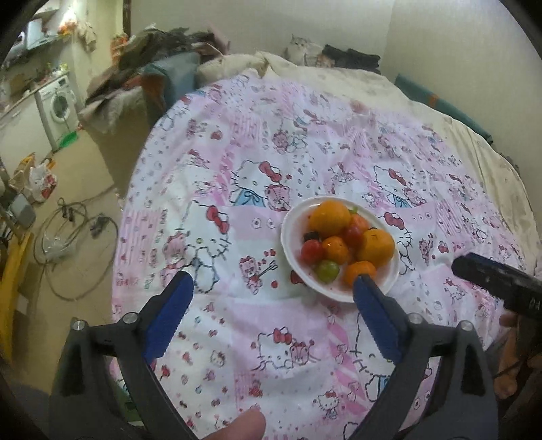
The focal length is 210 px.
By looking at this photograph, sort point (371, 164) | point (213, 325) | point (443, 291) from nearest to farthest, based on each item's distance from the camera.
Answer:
point (213, 325) < point (443, 291) < point (371, 164)

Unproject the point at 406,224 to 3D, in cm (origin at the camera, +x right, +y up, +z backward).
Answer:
(26.2, -1.4, -34.7)

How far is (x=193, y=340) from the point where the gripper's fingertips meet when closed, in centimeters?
14.1

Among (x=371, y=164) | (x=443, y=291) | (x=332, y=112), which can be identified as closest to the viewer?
(x=443, y=291)

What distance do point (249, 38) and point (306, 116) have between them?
994 millimetres

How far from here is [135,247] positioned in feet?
0.919

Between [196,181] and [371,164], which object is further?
[371,164]

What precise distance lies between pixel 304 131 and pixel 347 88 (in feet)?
2.479

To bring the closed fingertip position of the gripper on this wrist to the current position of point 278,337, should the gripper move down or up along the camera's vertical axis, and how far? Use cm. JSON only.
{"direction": "down", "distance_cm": 10.6}

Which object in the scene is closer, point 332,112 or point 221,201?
point 221,201

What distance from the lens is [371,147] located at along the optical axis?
1.689 ft

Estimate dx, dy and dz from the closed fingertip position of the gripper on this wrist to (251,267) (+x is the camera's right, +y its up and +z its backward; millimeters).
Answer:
(-27, -32, -140)

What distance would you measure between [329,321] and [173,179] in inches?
13.30

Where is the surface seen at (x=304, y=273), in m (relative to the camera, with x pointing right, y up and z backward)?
(0.041, -0.073, -0.261)

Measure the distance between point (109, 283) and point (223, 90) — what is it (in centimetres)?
84.9

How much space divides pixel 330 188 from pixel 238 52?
49.28 inches

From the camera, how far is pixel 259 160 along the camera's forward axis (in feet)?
1.377

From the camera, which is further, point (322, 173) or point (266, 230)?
point (322, 173)

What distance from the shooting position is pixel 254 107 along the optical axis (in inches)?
22.11

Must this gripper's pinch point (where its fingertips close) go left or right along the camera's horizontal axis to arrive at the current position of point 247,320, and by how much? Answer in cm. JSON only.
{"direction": "left", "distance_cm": 2.9}

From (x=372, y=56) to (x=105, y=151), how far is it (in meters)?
1.801

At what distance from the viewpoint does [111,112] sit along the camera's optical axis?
0.478 meters

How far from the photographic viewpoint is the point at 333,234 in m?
0.295

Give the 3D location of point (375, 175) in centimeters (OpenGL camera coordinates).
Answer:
(24.4, 10.0, -44.6)

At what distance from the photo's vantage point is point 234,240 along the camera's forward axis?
11.36 inches

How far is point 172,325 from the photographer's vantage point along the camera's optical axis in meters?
0.077

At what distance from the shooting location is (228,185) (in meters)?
0.350
